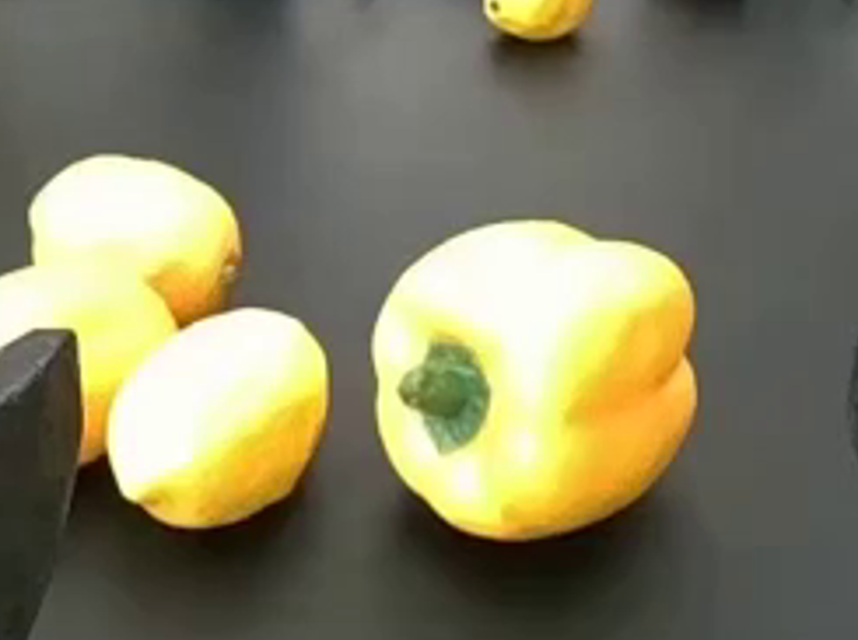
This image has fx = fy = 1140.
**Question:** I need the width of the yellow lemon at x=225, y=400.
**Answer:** Approximately 56 millimeters.

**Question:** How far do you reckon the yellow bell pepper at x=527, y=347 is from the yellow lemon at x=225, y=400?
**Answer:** Approximately 77 millimeters.

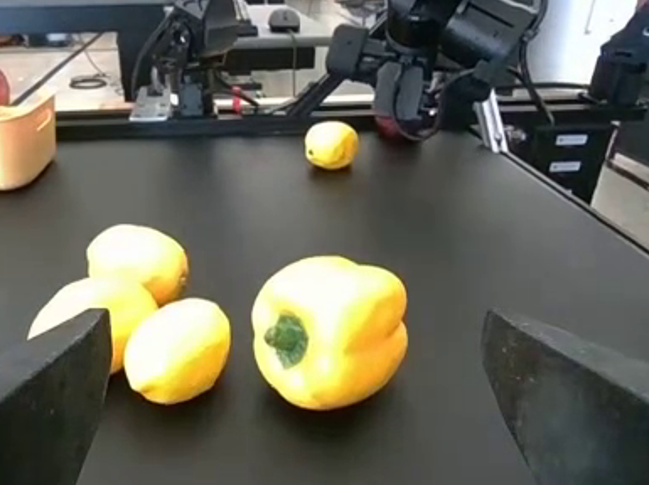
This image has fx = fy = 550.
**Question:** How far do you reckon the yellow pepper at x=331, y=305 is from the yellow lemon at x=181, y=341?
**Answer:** Approximately 81 millimeters.

